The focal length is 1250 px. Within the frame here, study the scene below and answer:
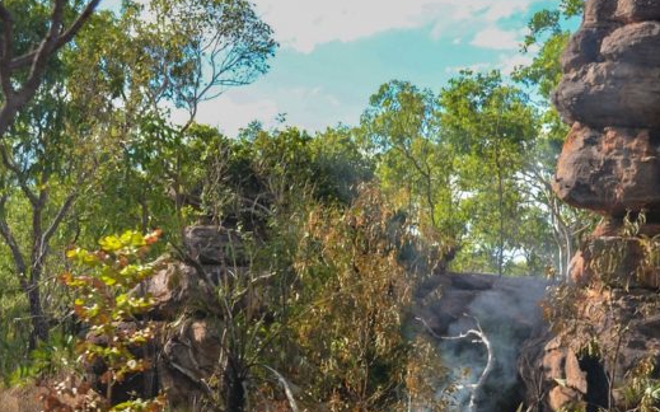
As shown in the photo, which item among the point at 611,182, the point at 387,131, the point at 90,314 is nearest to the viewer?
the point at 90,314

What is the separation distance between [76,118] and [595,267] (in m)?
16.0

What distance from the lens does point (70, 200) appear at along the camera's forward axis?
29854mm

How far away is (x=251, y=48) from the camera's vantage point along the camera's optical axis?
33.7 meters

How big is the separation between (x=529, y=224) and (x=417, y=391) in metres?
37.9

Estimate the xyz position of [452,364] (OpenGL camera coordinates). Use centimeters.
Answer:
(264, -343, -2681)

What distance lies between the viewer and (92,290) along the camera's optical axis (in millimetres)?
8263

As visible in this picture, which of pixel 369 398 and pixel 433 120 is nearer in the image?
pixel 369 398

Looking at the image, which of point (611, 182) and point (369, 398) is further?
point (611, 182)

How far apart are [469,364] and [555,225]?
14.3 metres

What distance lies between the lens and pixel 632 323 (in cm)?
1985

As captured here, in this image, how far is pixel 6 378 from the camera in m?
25.8

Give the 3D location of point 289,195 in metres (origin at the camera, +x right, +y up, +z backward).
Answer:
(-0.46, 0.12, -14.00)

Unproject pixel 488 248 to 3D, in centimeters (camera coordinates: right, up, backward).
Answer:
(711, -192, -5577)

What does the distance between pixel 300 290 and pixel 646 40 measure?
12.2 meters

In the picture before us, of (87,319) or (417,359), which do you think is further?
(417,359)

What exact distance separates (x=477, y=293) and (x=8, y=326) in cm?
1257

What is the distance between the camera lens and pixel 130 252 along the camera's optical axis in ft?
27.1

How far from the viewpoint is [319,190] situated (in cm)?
2722

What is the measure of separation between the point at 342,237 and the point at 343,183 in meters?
15.6

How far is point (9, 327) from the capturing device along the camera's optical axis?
107 feet

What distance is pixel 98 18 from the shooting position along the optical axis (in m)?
31.3

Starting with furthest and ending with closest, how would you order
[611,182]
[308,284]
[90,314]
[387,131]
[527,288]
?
1. [387,131]
2. [527,288]
3. [611,182]
4. [308,284]
5. [90,314]
